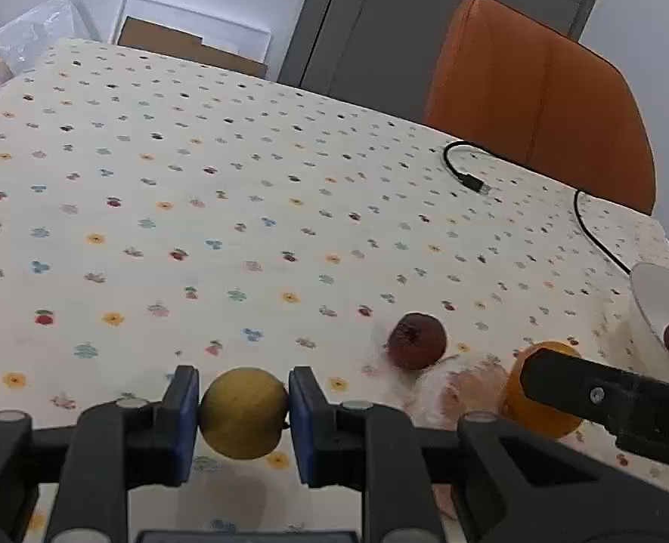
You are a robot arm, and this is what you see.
For this image, determine the depth of point (567, 205). 54.4 cm
Which is closer: point (569, 342), point (409, 117)? point (569, 342)
Compute the depth of point (358, 96) in camera coordinates. 172.8 cm
